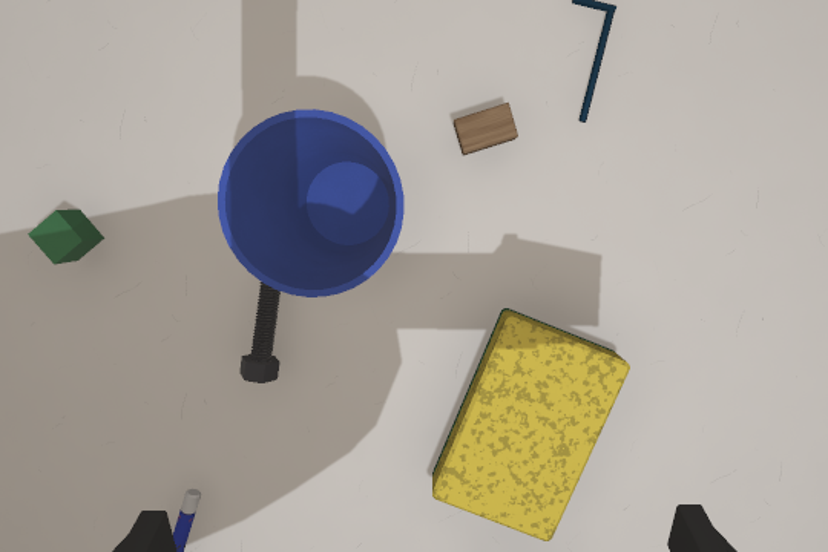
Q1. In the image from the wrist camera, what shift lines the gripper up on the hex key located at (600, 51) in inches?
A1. Right by 3.7 inches and up by 3.1 inches.

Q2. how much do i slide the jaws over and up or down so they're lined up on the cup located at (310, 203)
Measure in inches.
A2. Left by 2.5 inches and up by 0.1 inches.

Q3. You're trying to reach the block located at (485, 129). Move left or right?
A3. Right.

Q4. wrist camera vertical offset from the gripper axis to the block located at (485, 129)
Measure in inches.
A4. Up by 1.7 inches.

